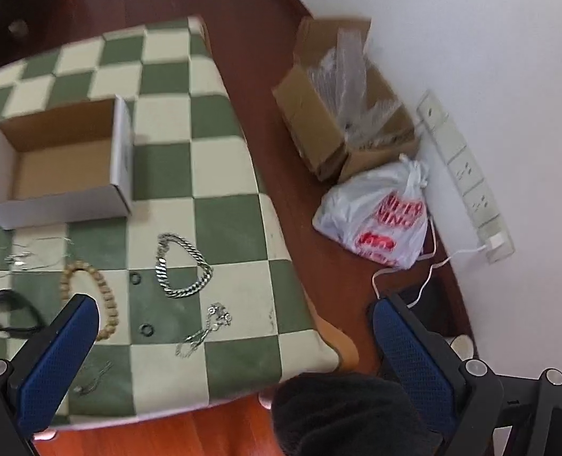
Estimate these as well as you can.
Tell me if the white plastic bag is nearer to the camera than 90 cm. yep
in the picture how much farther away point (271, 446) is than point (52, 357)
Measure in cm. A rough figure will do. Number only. 55
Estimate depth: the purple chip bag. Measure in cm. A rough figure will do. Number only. no purple chip bag in view
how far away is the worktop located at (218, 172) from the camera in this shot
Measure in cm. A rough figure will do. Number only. 35
